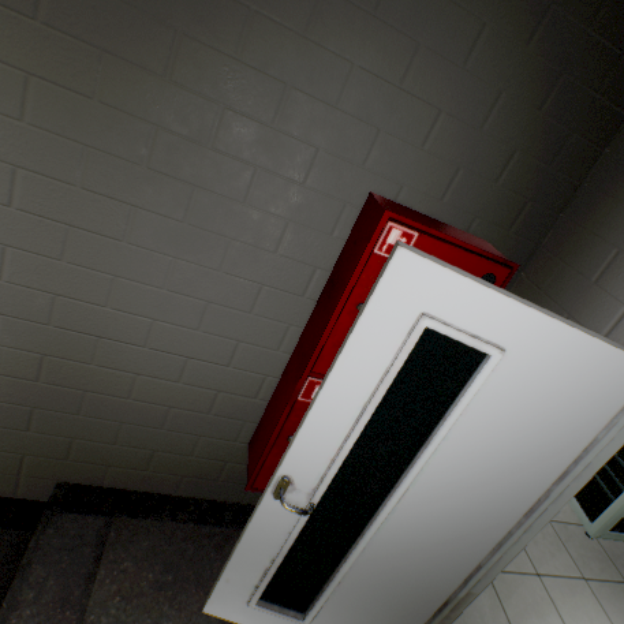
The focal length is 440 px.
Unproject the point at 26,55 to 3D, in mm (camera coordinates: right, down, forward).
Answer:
(-937, -853, 1492)

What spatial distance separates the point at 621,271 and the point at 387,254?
94 cm

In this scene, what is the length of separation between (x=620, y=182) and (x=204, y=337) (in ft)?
6.54

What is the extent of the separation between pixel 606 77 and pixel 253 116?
148cm

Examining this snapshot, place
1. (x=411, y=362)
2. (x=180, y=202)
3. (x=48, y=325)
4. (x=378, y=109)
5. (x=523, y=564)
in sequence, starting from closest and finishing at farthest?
(x=411, y=362)
(x=378, y=109)
(x=180, y=202)
(x=48, y=325)
(x=523, y=564)

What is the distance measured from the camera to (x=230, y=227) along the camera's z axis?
6.16 feet

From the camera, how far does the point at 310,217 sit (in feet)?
6.20

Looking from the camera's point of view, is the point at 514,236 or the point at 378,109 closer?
the point at 378,109

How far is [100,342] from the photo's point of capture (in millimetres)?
2107

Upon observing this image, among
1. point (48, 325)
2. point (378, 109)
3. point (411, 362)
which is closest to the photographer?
point (411, 362)

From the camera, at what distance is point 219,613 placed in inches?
88.8

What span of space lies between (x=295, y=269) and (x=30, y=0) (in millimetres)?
1282

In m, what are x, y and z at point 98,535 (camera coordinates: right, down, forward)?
(-1.08, 1.14, 2.39)

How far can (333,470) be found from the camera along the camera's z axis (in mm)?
1737

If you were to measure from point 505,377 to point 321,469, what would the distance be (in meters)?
0.79

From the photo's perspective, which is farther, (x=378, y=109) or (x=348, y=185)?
(x=348, y=185)

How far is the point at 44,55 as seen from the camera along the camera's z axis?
1496 millimetres

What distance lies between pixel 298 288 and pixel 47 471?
67.1 inches

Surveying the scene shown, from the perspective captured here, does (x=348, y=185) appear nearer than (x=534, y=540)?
Yes

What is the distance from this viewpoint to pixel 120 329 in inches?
82.1

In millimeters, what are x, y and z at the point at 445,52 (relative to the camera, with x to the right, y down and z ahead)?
(515, -995, 1593)

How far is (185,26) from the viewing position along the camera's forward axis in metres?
1.48

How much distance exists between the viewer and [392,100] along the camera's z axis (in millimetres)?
1666
